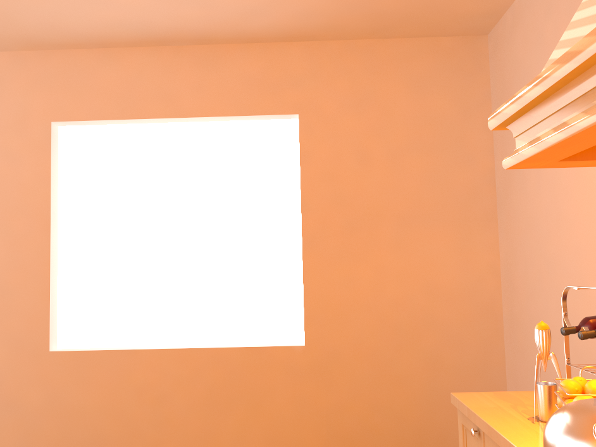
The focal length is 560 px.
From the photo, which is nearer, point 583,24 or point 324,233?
point 583,24

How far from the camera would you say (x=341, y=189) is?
3.30 metres

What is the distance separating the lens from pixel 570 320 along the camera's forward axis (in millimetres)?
2422

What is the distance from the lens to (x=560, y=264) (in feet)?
8.21

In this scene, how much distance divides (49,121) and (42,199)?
0.47 m

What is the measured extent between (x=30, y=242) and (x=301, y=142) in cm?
171

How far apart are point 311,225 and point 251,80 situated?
3.08 ft

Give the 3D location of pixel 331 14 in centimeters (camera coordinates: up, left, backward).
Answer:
(112, -18, -304)

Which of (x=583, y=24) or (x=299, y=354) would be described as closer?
(x=583, y=24)

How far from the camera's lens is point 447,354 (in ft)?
10.6

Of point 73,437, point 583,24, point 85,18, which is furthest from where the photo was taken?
point 73,437

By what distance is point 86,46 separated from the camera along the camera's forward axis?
3.35m

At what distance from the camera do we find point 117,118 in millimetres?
3348

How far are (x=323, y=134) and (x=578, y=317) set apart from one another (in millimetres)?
1684

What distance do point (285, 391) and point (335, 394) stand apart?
11.4 inches

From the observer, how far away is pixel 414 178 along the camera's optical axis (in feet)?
10.8

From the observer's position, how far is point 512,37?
9.79ft

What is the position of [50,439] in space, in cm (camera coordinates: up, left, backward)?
(-124, 142, -319)

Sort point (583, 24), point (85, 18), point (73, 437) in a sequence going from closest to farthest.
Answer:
point (583, 24)
point (85, 18)
point (73, 437)

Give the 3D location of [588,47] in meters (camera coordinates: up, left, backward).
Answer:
(0.26, -0.44, -0.85)

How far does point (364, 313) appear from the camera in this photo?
324 centimetres

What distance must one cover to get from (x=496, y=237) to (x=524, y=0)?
50.1 inches
